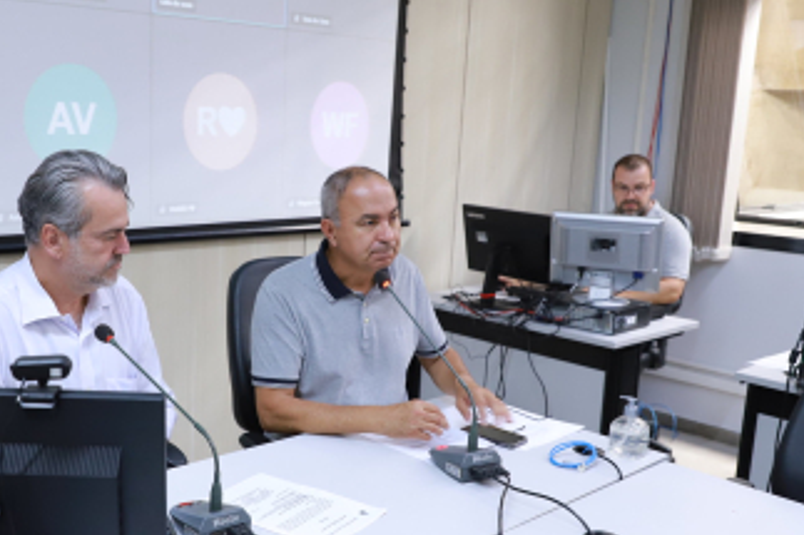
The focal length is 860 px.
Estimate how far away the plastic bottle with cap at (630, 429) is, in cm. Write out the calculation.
Endpoints: (629, 396), (629, 455)
Actual size ≈ 13.3 cm
Size in the image = 455 - 396 = 59 px
Depth = focal length · actual size / size in the image = 860 · 13.3 / 59 = 193.9 cm
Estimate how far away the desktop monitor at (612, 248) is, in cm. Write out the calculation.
Endpoints: (550, 252), (660, 252)
Actual size ≈ 39.7 cm
Size in the image = 660 - 550 = 110 px
Depth = focal length · actual size / size in the image = 860 · 39.7 / 110 = 310.4 cm
